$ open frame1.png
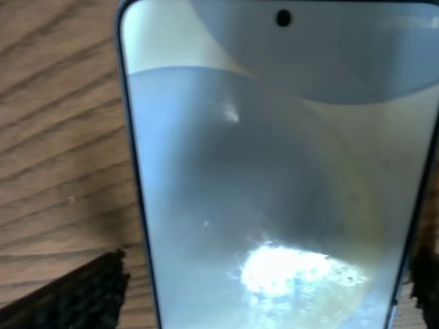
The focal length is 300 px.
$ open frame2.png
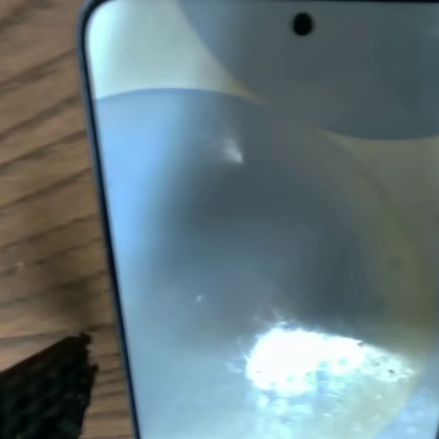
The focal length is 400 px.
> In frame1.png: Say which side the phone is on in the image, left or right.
Right
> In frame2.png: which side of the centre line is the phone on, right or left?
Right
